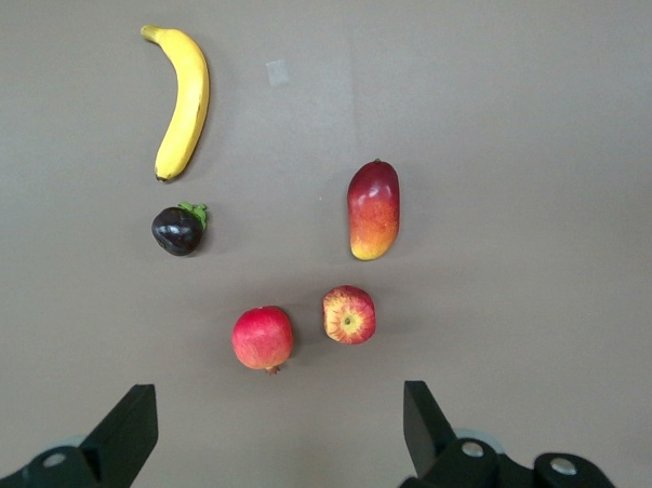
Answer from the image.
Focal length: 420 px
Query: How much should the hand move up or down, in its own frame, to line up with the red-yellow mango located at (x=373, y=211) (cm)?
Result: You'd move 6.0 cm up.
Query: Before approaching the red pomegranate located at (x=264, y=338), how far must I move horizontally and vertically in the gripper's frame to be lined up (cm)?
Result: The sideways and vertical offset from the gripper's axis to the red pomegranate located at (x=264, y=338) is 4.4 cm to the left and 9.4 cm down.
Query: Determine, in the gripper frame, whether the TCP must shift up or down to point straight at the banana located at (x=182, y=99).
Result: To aim directly at the banana located at (x=182, y=99), the end effector must shift, in its own frame, up.
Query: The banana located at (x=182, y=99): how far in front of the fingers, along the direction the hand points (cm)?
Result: Around 35.0 cm forward.
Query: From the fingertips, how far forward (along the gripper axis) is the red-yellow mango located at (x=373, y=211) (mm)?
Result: About 331 mm.
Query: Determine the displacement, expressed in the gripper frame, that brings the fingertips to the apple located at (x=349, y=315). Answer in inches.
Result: The hand-frame displacement from the fingertips to the apple located at (x=349, y=315) is 2.3 in to the right, 2.5 in down and 13.0 in forward.
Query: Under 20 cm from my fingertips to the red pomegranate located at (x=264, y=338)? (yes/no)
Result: no
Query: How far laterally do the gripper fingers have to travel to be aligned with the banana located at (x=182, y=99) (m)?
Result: From here, 0.141 m to the left.
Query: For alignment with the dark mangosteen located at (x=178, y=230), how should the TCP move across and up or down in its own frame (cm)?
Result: The gripper should go 14.7 cm to the left and 3.6 cm up.
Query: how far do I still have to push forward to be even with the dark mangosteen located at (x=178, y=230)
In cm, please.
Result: I'd say 34.4 cm.
